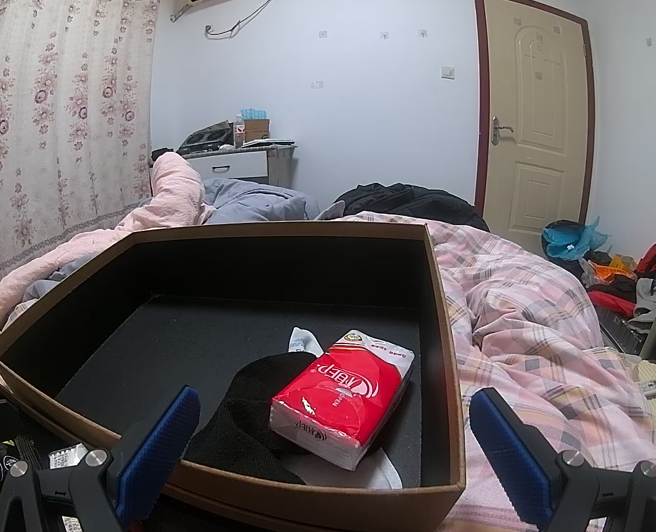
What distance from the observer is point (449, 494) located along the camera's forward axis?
7.7cm

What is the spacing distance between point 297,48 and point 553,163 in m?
1.780

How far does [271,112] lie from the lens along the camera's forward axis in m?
1.886

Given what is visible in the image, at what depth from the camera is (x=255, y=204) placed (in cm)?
69.0

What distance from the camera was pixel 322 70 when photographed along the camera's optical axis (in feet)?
5.732

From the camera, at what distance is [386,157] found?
188.7 cm

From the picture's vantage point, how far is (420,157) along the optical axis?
1.851 m

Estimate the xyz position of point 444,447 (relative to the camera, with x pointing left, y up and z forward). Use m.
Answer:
(-0.046, -0.070, 0.106)

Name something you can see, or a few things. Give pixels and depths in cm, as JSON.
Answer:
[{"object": "brown cardboard tray", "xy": [444, 319], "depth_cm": 15.5}, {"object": "black sock", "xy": [250, 434], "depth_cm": 16.2}, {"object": "door", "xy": [534, 115], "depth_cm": 158.3}, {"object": "red tissue pack", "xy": [342, 405], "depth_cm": 15.5}]

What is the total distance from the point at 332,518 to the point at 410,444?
0.280 feet

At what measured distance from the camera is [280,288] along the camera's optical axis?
317 mm

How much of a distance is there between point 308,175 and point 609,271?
187.2 centimetres

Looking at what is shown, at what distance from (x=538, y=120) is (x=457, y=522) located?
7.307 feet

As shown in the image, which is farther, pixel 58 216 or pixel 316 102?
pixel 316 102

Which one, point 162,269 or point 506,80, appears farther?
point 506,80

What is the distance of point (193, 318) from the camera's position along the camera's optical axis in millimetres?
305

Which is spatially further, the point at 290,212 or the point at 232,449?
the point at 290,212

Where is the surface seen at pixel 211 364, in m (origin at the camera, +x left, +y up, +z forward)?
(0.097, -0.079, 0.246)
